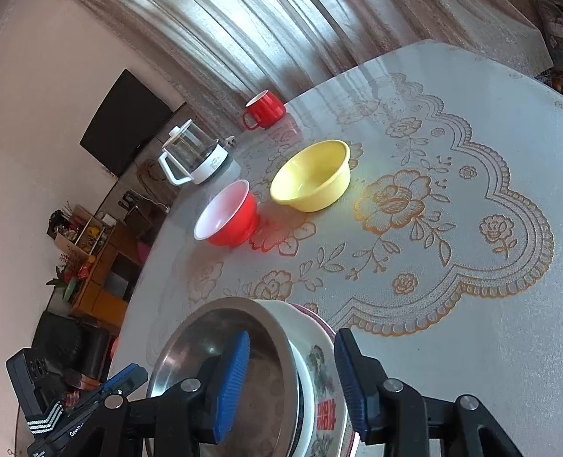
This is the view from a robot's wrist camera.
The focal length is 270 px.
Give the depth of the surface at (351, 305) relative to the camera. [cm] 21.3 centimeters
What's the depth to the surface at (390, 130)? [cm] 34.5 centimeters
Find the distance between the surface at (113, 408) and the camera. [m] 0.056 meters
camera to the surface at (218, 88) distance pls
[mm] 1695 millimeters
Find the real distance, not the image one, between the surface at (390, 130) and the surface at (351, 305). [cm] 26.9 centimeters
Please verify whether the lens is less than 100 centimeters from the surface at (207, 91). no
